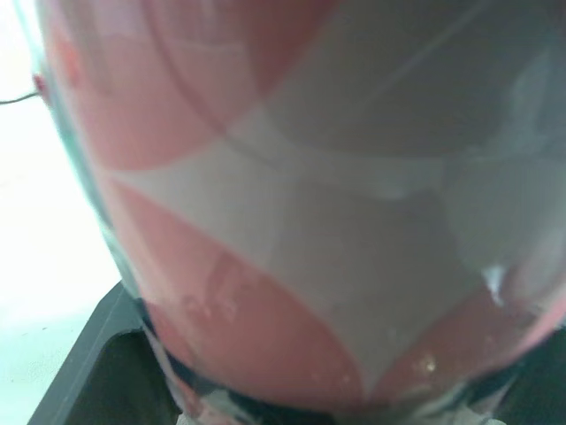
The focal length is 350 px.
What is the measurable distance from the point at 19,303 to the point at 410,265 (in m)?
0.138

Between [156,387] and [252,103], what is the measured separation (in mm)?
54

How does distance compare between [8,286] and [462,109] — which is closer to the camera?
[462,109]

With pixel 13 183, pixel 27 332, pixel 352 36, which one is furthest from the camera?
pixel 13 183

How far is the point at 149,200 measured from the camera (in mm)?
54

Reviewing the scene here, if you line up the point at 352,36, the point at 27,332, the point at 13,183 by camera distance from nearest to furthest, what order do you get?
the point at 352,36 → the point at 27,332 → the point at 13,183

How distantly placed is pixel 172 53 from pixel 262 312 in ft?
0.129

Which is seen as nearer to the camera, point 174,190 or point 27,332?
point 174,190

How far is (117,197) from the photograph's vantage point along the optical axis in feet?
0.188

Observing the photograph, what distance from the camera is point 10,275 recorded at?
5.33 inches

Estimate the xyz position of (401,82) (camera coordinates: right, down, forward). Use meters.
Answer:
(0.015, -0.017, 0.044)

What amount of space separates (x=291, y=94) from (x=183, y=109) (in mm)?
15

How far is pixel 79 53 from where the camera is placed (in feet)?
0.165

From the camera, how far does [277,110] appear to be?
0.149 ft

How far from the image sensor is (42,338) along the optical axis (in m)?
0.115

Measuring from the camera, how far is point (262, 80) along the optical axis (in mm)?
44

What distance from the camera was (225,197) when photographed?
5.1 centimetres

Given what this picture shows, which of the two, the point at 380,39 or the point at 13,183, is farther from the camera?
the point at 13,183

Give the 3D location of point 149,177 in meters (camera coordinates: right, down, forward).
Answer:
(-0.021, -0.005, 0.053)

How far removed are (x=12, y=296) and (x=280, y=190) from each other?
132 millimetres

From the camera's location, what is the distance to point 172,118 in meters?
0.049

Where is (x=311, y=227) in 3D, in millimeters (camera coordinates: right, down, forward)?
(4, 2, 51)
